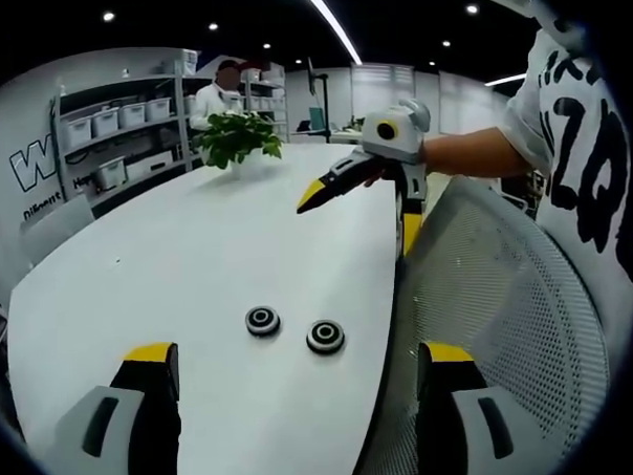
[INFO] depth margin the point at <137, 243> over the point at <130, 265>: 0.082 metres
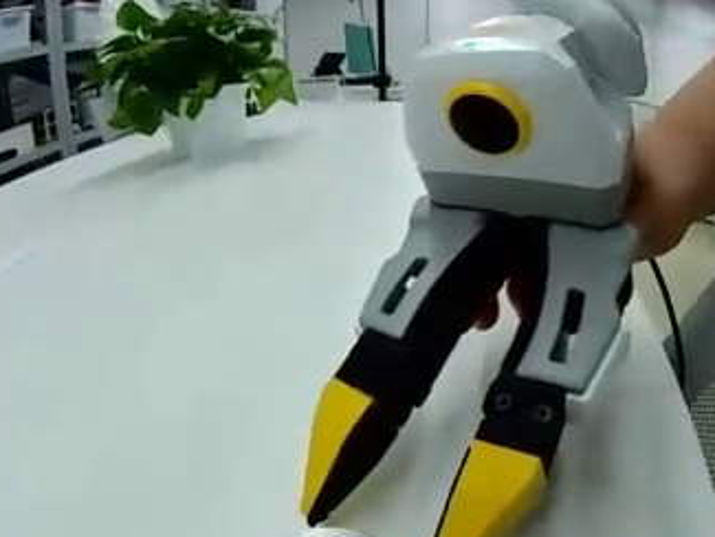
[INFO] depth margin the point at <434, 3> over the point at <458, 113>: 4.609 metres
